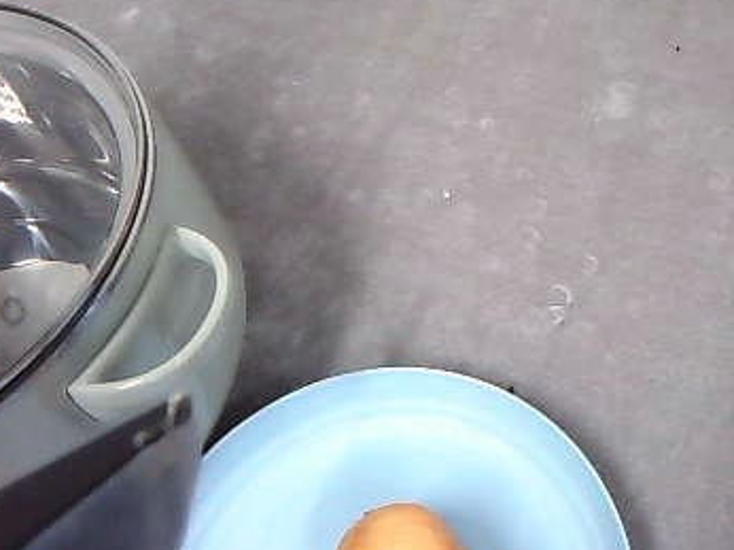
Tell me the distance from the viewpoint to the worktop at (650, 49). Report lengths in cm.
52.9 centimetres from the camera.
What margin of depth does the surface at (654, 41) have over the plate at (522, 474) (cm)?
That's about 12.6 centimetres.
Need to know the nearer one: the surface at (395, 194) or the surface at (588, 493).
It's the surface at (588, 493).
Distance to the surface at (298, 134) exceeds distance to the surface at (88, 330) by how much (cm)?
The surface at (298, 134) is 20.3 centimetres farther back.
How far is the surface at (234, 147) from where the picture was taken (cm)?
The camera is 54.5 centimetres from the surface at (234, 147).
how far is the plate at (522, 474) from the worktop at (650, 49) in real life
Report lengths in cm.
I get 26.5 centimetres.
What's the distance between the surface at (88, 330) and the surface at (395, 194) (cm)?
Straight line: 20.9 centimetres.
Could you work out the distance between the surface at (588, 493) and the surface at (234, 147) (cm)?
Somewhere around 27.9 centimetres.
